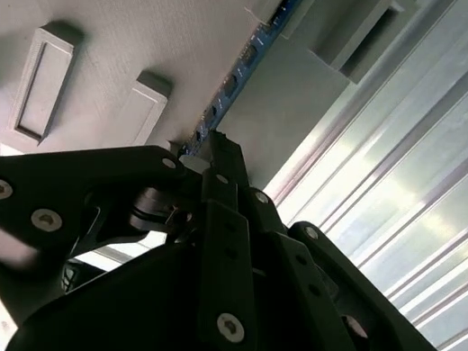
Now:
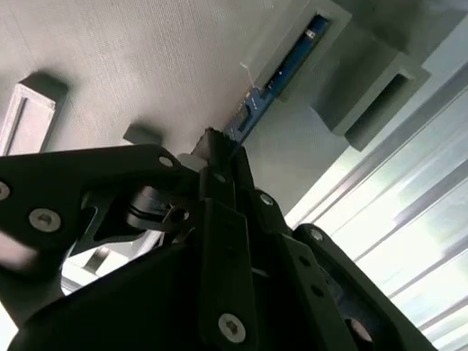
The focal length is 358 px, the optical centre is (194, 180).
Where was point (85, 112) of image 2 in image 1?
[100, 60]
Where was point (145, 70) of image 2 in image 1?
[156, 16]
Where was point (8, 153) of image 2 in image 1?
[26, 103]
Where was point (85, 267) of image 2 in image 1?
hidden
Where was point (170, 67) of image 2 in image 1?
[179, 12]
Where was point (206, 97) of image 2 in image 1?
[213, 42]
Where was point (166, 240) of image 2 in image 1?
on the gripper
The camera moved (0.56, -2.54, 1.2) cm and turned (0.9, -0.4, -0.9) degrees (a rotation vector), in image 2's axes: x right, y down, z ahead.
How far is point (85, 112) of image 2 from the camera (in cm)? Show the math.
Same point in image 1: (100, 60)
Lens distortion: small
Without the rotation = (100, 60) rotated by (-0.9, 0.4, 0.9) degrees = (105, 65)
Parallax in y = 65 − 112 = -47 px
Pixels from centre = 65 − 180 = -115 px
Depth = (focal length × move down − pixels from centre × move ahead) / parallax = (358 × (-2.54) − (-115) × 1.2) / (-47) = (-909.32 − (-138)) / (-47) = -771.32 / (-47) = 16.4 cm
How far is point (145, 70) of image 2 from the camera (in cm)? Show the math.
Same point in image 1: (156, 16)
Lens distortion: small
Without the rotation = (156, 16) rotated by (-0.9, 0.4, 0.9) degrees = (161, 22)
Parallax in y = 22 − 70 = -48 px
Pixels from centre = 22 − 180 = -158 px
Depth = (focal length × move down − pixels from centre × move ahead) / parallax = (358 × (-2.54) − (-158) × 1.2) / (-48) = (-909.32 − (-189.6)) / (-48) = -719.72 / (-48) = 15.0 cm
